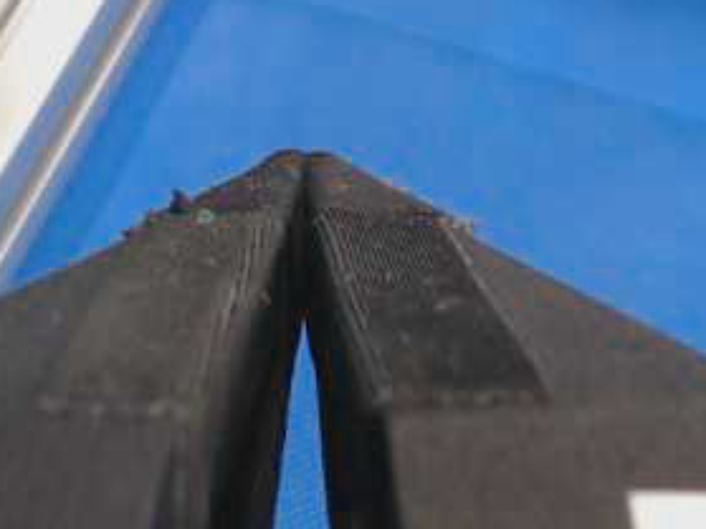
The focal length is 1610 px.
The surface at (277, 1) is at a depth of 30.7 cm.
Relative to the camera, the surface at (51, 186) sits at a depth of 26.9 cm.
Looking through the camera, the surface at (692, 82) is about 30.3 cm away.
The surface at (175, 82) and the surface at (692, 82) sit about 9.6 cm from each other.
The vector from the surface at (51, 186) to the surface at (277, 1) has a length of 6.4 cm.
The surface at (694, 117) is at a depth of 29.8 cm.
